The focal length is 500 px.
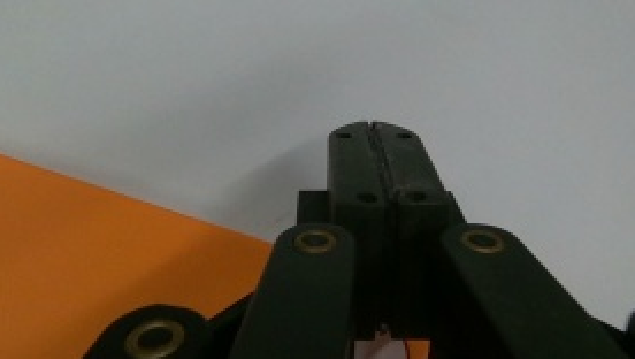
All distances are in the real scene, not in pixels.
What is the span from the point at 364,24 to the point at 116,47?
2.57 inches

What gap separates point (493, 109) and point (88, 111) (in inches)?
4.04

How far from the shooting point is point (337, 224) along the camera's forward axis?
0.247ft

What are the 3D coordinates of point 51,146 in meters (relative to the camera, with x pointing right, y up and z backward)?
(-0.058, 0.007, -0.110)

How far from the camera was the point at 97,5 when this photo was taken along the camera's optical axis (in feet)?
0.410

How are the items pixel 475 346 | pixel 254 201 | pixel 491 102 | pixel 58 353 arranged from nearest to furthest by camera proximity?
1. pixel 475 346
2. pixel 58 353
3. pixel 254 201
4. pixel 491 102

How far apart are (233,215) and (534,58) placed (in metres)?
0.100

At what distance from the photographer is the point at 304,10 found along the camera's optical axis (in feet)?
0.446

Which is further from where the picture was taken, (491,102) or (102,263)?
(491,102)

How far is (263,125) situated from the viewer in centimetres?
12.1

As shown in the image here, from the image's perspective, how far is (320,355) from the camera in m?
0.050

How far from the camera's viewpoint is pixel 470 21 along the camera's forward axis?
14.6 cm

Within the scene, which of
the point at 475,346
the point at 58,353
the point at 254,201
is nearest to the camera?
the point at 475,346

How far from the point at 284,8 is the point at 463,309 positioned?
3.96 inches

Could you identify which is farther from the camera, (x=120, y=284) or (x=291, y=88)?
(x=291, y=88)

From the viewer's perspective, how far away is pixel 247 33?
0.426 feet

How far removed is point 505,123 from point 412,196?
0.071m

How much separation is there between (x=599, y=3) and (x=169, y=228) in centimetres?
15.3

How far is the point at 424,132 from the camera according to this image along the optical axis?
12.8cm

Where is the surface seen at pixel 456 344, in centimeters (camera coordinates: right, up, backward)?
(1.8, -2.2, -6.5)

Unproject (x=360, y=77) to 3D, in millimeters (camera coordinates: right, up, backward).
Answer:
(11, 27, -131)

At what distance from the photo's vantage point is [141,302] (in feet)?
0.299

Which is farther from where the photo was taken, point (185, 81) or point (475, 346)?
point (185, 81)
